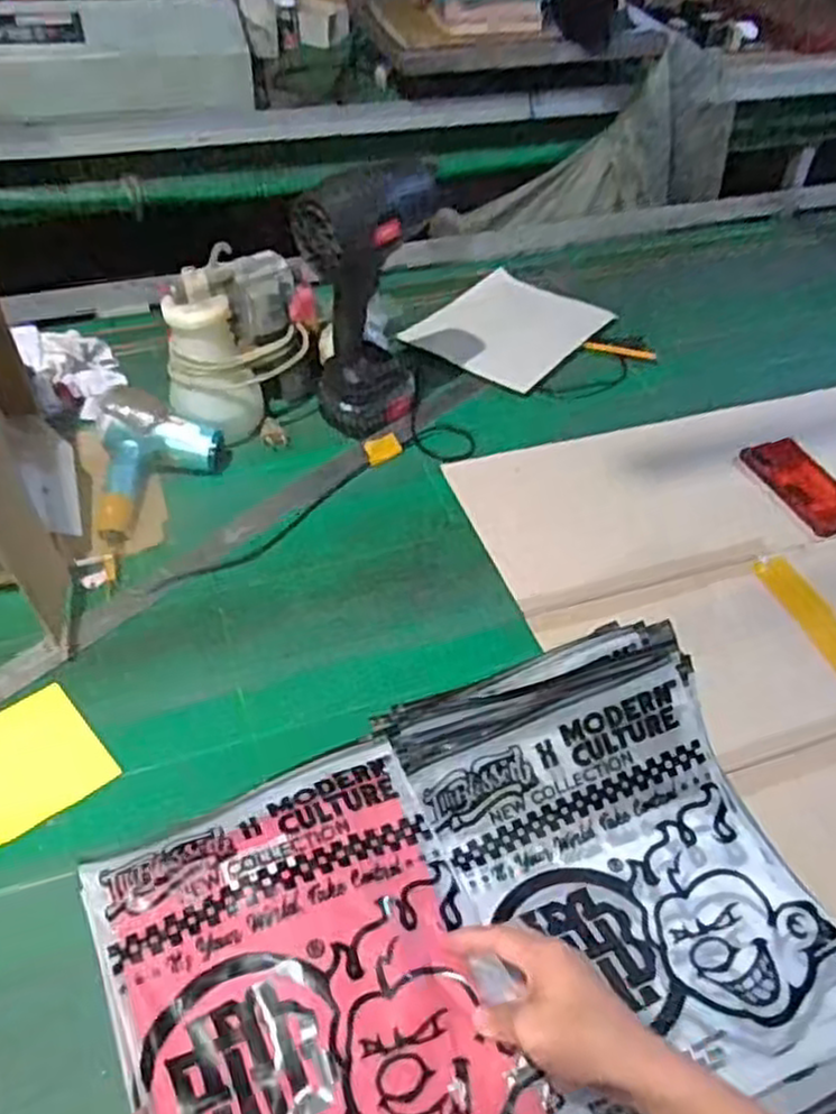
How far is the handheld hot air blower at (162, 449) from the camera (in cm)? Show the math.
Edge pixels: (115, 387), (115, 551)
Actual size ≈ 18.2 cm
Size in pixels = 551 − 387 = 164 px
Focal length ≈ 830 px
Depth = focal length × actual size ÷ size in pixels = 830 × 18.2 ÷ 164 = 92.1 cm
